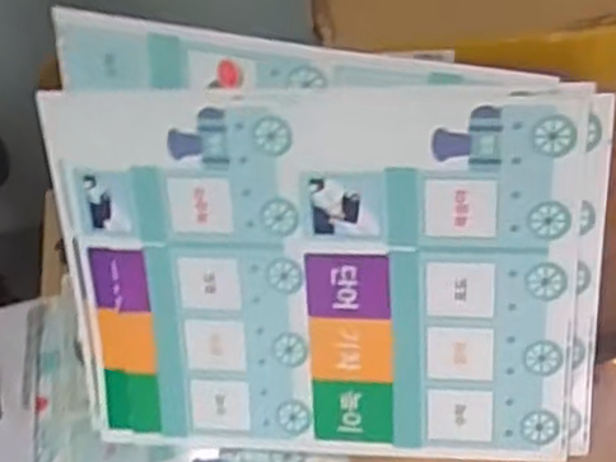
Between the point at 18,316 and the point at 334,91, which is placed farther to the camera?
the point at 18,316

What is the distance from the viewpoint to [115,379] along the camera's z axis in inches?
37.77

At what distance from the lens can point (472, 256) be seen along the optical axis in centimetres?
83.5

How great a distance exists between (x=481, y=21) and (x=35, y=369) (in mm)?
669

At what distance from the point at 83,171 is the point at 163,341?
8.04 inches

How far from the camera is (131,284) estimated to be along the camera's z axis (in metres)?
0.92

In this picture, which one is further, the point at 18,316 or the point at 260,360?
the point at 18,316

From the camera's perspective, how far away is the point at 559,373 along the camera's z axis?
34.24 inches

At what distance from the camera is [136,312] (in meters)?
0.93

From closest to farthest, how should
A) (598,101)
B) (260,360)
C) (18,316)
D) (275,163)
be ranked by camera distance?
1. (598,101)
2. (275,163)
3. (260,360)
4. (18,316)

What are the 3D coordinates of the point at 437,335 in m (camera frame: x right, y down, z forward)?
(0.133, 0.108, 0.873)

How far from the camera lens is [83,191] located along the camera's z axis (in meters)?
0.89

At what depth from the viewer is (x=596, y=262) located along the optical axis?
819mm

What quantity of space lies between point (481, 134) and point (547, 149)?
61 mm

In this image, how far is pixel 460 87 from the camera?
76.2cm

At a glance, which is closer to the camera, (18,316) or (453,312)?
(453,312)

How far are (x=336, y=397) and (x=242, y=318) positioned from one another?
0.13 m

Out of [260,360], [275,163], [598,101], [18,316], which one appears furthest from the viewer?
[18,316]

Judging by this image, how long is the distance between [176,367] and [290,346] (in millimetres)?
132

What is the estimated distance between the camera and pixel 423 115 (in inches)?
30.80

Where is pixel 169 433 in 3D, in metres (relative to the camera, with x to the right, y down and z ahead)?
(-0.157, 0.230, 0.963)

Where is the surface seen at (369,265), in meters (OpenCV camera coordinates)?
(0.063, 0.035, 0.860)

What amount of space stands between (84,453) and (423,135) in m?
0.52
